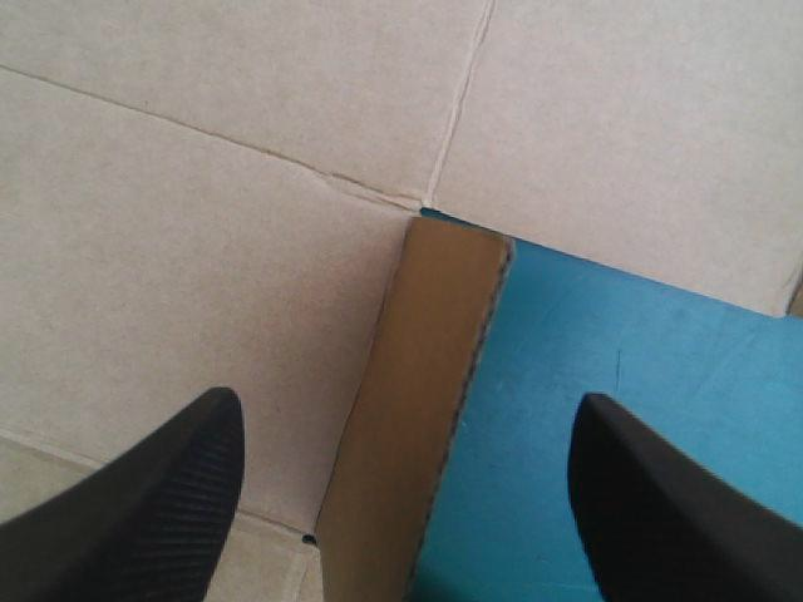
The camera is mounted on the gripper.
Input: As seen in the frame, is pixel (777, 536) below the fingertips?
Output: Yes.
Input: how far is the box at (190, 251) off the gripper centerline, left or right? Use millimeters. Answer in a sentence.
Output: The sideways correction needed to align the end effector with the box at (190, 251) is 62 millimeters left.
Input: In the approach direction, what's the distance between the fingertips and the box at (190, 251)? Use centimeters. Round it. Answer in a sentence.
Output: Ignoring sideways offset, the box at (190, 251) is ahead of the fingertips along the gripper's pointing direction by 7 centimeters.
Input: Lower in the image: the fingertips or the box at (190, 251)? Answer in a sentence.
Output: The fingertips are lower in the image.
